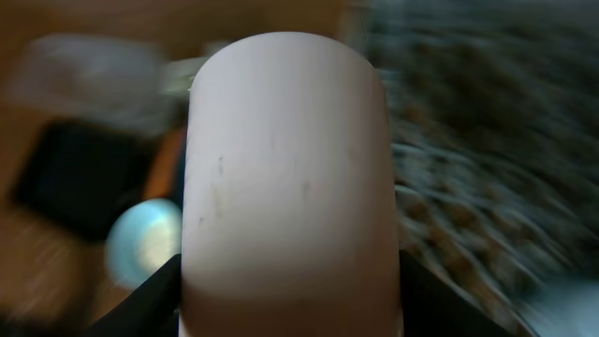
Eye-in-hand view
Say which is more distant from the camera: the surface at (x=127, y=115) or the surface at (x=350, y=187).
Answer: surface at (x=127, y=115)
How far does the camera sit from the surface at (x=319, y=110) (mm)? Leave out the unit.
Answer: 74
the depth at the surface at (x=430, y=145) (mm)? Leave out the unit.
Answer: 393
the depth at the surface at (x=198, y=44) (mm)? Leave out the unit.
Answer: 591
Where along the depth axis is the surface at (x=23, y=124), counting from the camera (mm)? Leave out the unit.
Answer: 642
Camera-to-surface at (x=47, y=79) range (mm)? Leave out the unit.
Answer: 628
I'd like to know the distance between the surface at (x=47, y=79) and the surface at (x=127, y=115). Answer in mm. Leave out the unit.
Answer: 310
